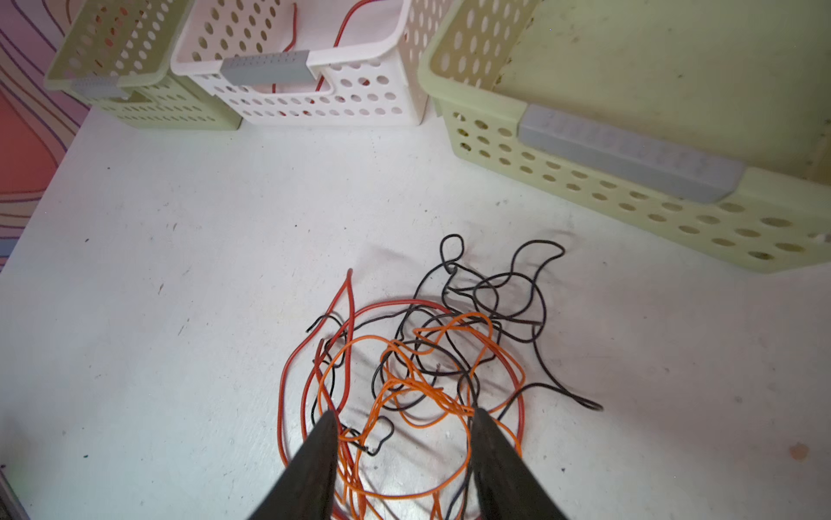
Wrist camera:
(1) Find the left/right offset of the wall-side handle @ (697, 176) relative to the tips of the gripper. Measure in inches.
Solution: 4.4 in to the right
(2) Find the left/right offset of the white basket @ (370, 92) relative to the tips of the gripper. Measure in inches.
Solution: 0.7 in to the left
(3) Find the left/right offset of the pale green basket @ (506, 56) relative to the tips of the gripper. Measure in inches.
Solution: 3.5 in to the right
(4) Would the gripper still be short of the white basket @ (370, 92) after advancing 10 in in the direction it points? Return a boolean.
Solution: False
